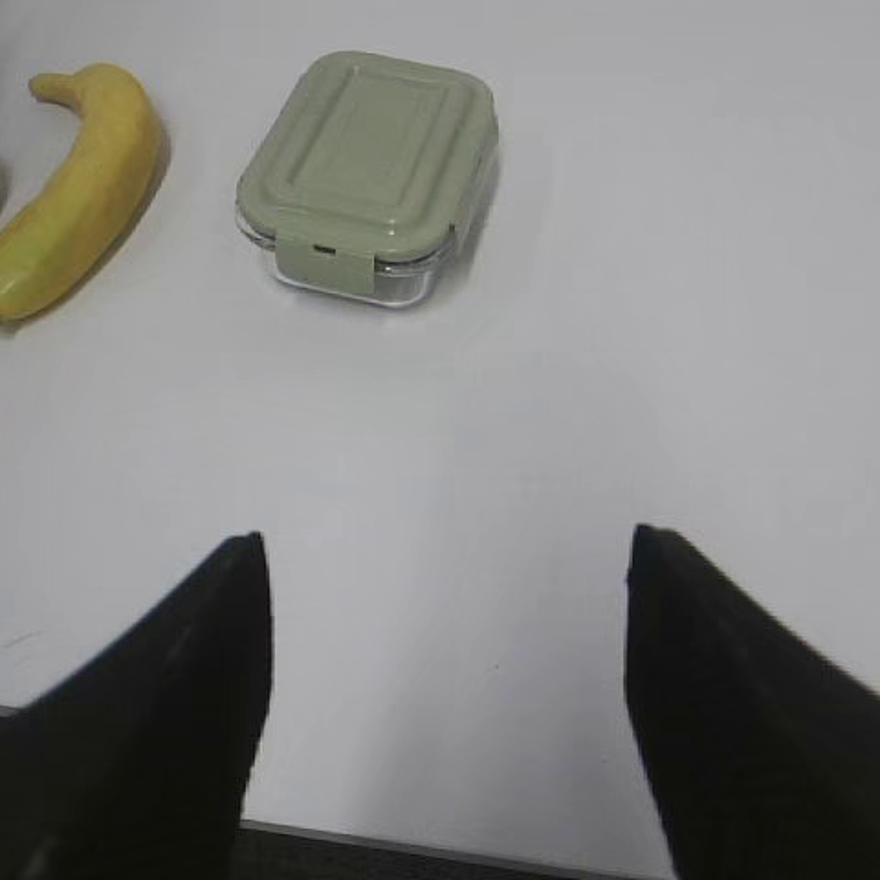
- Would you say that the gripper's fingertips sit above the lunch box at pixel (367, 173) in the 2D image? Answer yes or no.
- No.
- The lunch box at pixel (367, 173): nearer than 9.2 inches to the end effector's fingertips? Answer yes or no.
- No.
